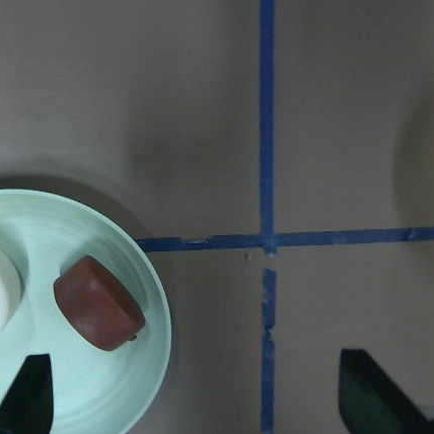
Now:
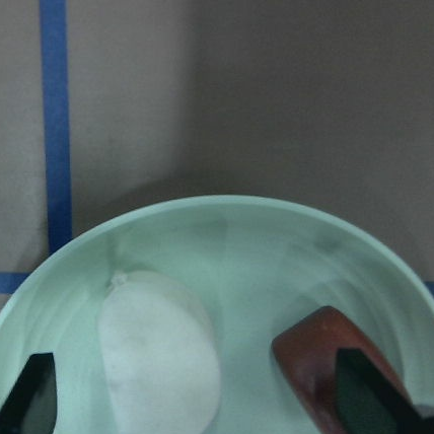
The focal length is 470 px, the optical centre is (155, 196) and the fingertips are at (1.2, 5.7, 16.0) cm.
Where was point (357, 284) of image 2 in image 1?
[106, 241]
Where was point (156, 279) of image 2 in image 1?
out of view
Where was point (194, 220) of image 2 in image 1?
out of view
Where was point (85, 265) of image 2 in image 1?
out of view
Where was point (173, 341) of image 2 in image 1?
out of view
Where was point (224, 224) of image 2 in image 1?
[16, 207]
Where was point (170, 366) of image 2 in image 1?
out of view
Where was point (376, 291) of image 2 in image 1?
[117, 244]
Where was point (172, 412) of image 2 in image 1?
out of view
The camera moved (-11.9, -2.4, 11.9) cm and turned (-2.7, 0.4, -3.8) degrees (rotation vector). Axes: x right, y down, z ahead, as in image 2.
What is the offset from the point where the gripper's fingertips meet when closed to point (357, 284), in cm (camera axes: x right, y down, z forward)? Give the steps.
Same point in image 1: (106, 241)
Lens distortion: small
With the camera's turn undone = (106, 241) rotated by (2.7, -0.4, 3.8) degrees = (101, 215)
Shift in x = 101 - 357 = -256 px
Pixels from centre = 101 - 155 = -54 px
Depth = (focal length * move right - pixels from centre * move ahead) / shift = (470 * (-11.9) - (-54) * 11.9) / (-256) = (-5593 - (-642.6)) / (-256) = -4950.4 / (-256) = 19.3 cm
Right of the camera = (x - centre x) * depth / focal length = (357 - 155) * 19.3 / 470 = 8.3 cm
Down from the camera = (y - centre y) * depth / focal length = (284 - 196) * 19.3 / 470 = 3.6 cm
Offset = (right, down, depth) - fingertips = (8.3, 3.6, 19.3) - (1.2, 5.7, 16.0) = (7.1, -2.1, 3.3) cm
Between the fingers? no
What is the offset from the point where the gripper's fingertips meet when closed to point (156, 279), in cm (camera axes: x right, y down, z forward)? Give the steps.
Same point in image 1: out of view, so can't triangulate
Depth by eye ≈ 18.7 cm
Right of the camera = (x - centre x) * depth / focal length = (156 - 155) * 18.7 / 470 = 0.0 cm
Down from the camera = (y - centre y) * depth / focal length = (279 - 196) * 18.7 / 470 = 3.3 cm
Offset = (right, down, depth) - fingertips = (0.0, 3.3, 18.7) - (1.2, 5.7, 16.0) = (-1.2, -2.4, 2.7) cm
Between the fingers? no
